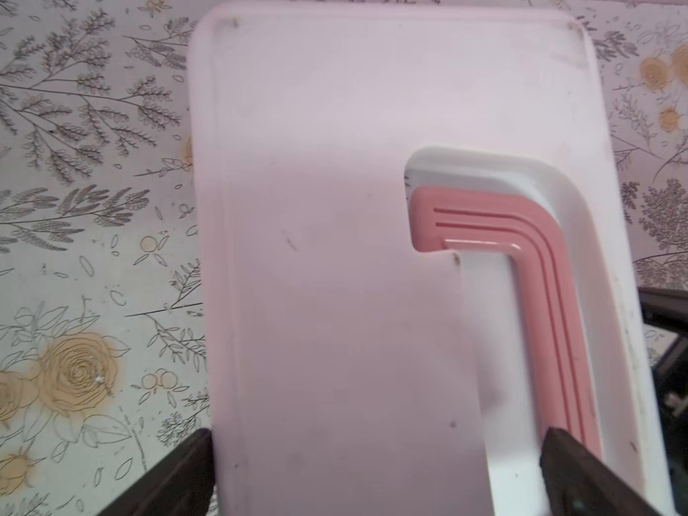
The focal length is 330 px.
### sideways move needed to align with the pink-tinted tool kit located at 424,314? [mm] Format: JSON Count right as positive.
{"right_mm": 13}

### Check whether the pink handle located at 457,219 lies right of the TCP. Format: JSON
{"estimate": true}

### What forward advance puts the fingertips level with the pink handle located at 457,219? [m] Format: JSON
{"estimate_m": 0.040}

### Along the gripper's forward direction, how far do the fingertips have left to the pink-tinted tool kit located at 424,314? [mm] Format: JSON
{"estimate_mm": 18}

